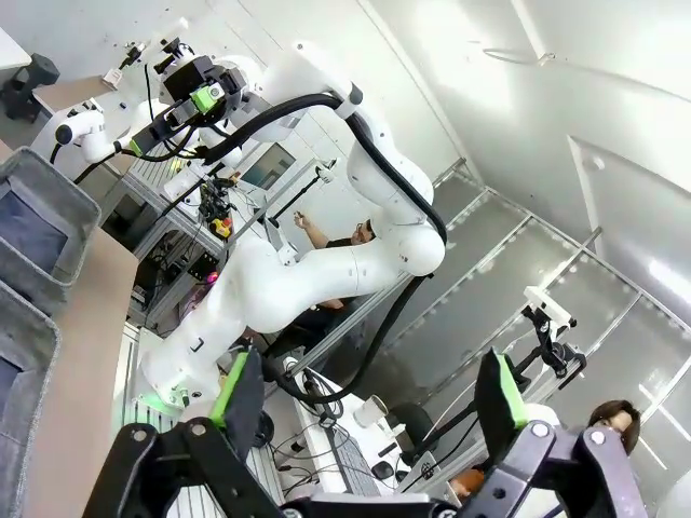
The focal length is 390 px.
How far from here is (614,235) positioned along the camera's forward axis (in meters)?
2.223

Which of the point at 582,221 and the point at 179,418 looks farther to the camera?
the point at 582,221

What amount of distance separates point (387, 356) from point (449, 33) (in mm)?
2539

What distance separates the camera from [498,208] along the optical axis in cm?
334.5

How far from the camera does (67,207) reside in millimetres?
625

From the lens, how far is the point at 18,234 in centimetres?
49.8

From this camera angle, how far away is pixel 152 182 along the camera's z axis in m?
1.616

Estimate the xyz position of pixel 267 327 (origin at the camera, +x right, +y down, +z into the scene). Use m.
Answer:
(-0.152, 0.112, 0.704)

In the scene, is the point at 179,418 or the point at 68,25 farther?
the point at 68,25

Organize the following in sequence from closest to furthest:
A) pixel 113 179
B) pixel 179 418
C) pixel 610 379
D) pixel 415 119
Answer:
pixel 179 418 → pixel 113 179 → pixel 610 379 → pixel 415 119

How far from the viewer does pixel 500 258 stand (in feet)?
9.972

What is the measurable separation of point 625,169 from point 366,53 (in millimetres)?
2317

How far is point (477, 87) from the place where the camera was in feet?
8.626

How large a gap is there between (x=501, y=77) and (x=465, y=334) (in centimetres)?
185.6

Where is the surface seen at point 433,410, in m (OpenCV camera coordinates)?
(0.592, 1.023, 2.616)

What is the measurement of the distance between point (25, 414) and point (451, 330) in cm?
287.9

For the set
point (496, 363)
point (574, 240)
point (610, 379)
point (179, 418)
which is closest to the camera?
point (496, 363)

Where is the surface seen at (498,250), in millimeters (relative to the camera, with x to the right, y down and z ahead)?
(1224, -128, 3083)

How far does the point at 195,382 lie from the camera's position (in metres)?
0.787

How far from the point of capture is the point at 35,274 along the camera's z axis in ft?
1.350

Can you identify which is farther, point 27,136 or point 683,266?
point 27,136

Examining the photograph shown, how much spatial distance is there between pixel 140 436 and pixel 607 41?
6.493 ft

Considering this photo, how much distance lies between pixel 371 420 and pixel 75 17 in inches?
137.03
